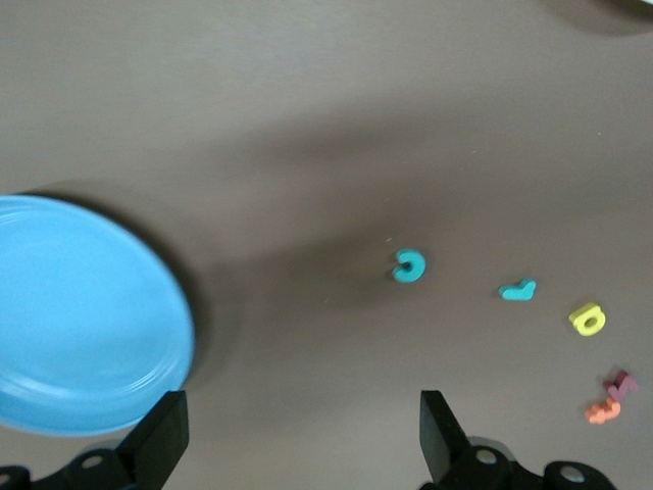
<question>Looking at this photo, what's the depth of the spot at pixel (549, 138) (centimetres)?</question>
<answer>Approx. 27.6 cm.</answer>
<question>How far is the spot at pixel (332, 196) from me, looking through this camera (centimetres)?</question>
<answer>Approx. 28.2 cm.</answer>
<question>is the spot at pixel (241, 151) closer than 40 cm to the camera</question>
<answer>Yes.</answer>
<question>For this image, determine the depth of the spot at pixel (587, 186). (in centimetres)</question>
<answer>Approx. 29.2 cm.</answer>
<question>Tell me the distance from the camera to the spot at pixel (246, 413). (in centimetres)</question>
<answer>Approx. 35.0 cm.</answer>
